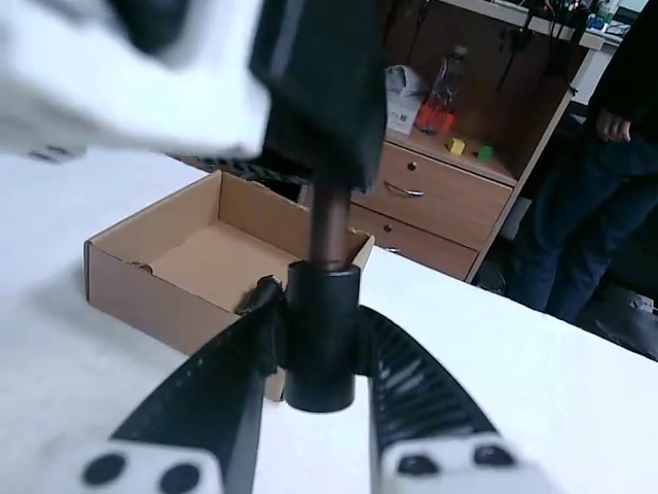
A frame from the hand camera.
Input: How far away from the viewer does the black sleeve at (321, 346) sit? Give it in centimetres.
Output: Around 12.6cm
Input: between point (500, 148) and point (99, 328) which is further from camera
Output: Point (500, 148)
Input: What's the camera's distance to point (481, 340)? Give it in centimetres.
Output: Around 42.3cm
